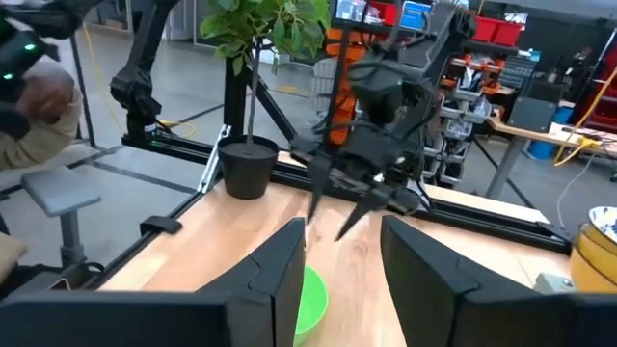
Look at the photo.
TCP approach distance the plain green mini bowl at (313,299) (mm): 216
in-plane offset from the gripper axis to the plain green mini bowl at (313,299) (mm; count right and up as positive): -6, -227
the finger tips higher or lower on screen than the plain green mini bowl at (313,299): higher
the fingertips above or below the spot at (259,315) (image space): above
